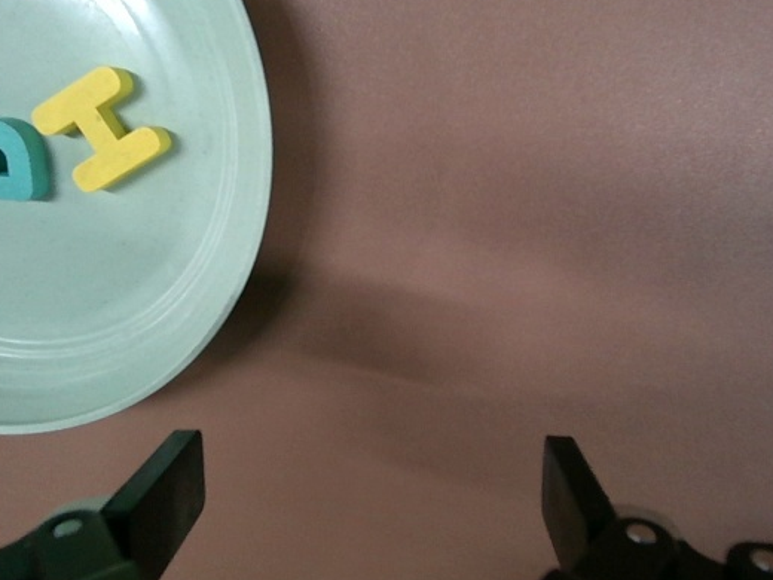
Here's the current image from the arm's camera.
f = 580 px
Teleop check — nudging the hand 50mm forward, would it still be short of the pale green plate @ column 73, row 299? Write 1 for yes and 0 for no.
0

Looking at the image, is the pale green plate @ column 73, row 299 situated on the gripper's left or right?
left

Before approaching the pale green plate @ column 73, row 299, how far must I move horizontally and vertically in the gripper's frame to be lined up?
107mm to the left; 40mm up

